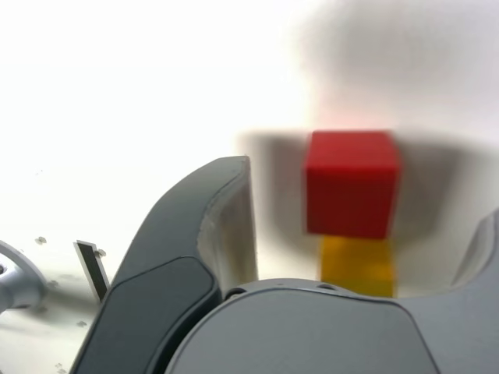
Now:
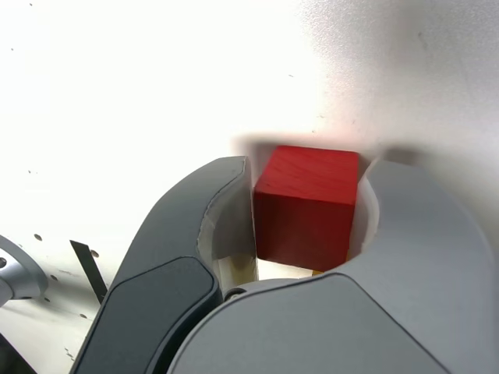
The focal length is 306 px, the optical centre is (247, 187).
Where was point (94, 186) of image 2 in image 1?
[105, 184]
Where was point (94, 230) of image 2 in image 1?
[101, 229]
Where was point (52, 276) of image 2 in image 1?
[53, 280]
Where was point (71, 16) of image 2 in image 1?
[98, 25]
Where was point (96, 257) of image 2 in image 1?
[102, 256]
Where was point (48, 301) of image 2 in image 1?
[45, 310]
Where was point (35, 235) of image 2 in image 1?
[39, 238]
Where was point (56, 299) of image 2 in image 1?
[54, 308]
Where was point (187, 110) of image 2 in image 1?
[200, 106]
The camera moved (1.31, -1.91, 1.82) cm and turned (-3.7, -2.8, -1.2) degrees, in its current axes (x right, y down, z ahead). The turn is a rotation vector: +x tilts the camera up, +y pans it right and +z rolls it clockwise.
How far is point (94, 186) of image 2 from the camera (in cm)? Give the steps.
Match in image 1: (105, 184)
Lens distortion: small
With the camera's turn undone = (105, 184) rotated by (3.7, 2.8, 1.2) degrees = (123, 162)
Shift in x = 123 - 94 = 29 px
Pixels from centre = 123 - 247 = -124 px
Depth = (focal length * move right - pixels from centre * move ahead) / shift = (306 * 1.31 - (-124) * 1.82) / 29 = (400.86 - (-225.68)) / 29 = 626.54 / 29 = 21.6 cm
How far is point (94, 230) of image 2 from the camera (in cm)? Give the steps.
Match in image 1: (101, 229)
Lens distortion: small
With the camera's turn undone = (101, 229) rotated by (3.7, 2.8, 1.2) degrees = (119, 206)
Shift in x = 119 - 94 = 25 px
Pixels from centre = 119 - 247 = -128 px
Depth = (focal length * move right - pixels from centre * move ahead) / shift = (306 * 1.31 - (-128) * 1.82) / 25 = (400.86 - (-232.96)) / 25 = 633.82 / 25 = 25.4 cm
